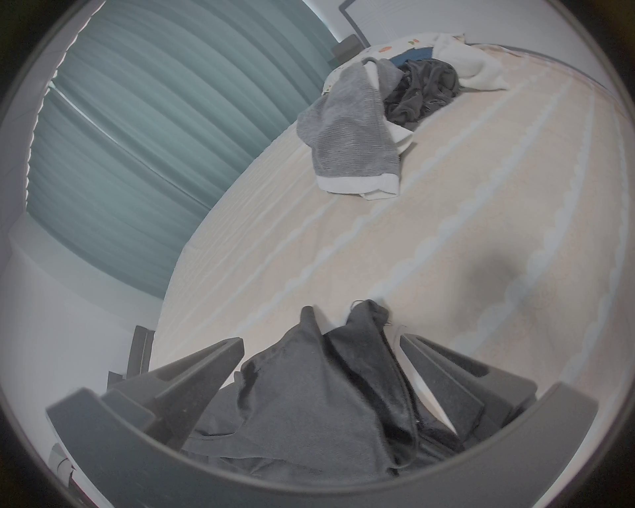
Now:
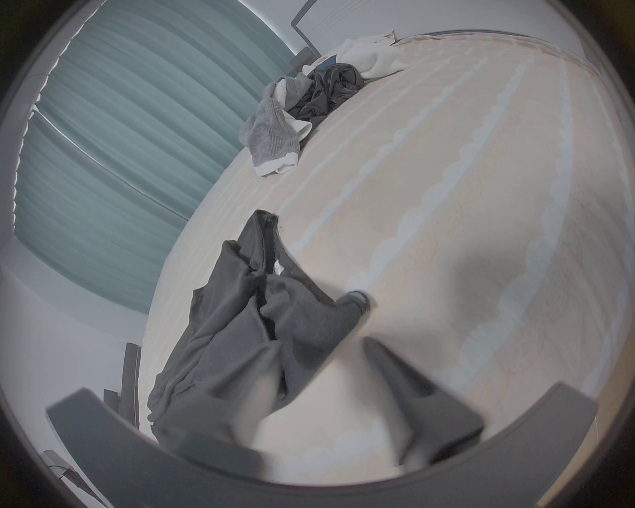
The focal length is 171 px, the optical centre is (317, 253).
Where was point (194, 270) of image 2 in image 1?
[224, 296]
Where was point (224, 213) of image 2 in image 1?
[266, 228]
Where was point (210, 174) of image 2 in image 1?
[238, 163]
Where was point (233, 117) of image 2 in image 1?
[267, 103]
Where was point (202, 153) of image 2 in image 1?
[231, 140]
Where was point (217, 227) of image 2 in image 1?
[257, 246]
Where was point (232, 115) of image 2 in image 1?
[267, 101]
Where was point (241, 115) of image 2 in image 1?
[276, 102]
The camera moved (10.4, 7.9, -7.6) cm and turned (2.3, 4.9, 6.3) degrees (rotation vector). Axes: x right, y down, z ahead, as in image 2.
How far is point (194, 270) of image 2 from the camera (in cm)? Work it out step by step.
In image 1: (224, 296)
Lens distortion: too large to triangulate
Depth ≈ 37.4 cm
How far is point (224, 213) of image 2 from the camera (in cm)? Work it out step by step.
In image 1: (266, 228)
Lens distortion: too large to triangulate
Depth ≈ 40.6 cm
